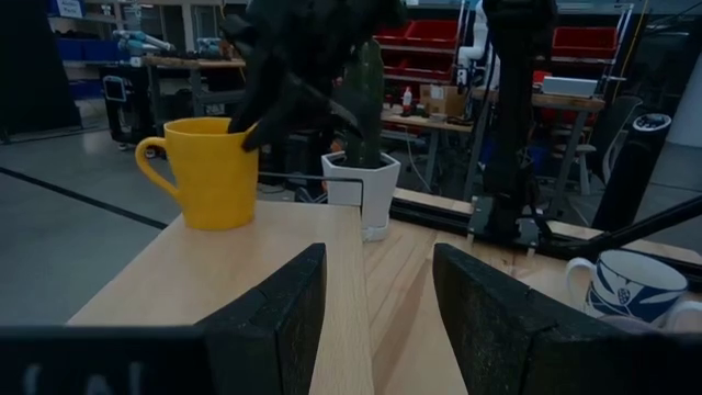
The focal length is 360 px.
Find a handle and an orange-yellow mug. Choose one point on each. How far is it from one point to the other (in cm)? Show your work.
Handle: pixel (149, 142), depth ≈ 33.5 cm
Orange-yellow mug: pixel (215, 169), depth ≈ 32.2 cm
Difference in the image plane ≈ 7.4 cm
Depth difference = 33.5 - 32.2 = 1.3 cm
Straight-line distance = √(difference in the image plane² + depth difference²) = √(7.4² + 1.3²) = 7.5 cm
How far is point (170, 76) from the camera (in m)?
3.647
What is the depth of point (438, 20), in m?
3.527
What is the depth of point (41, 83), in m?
3.445
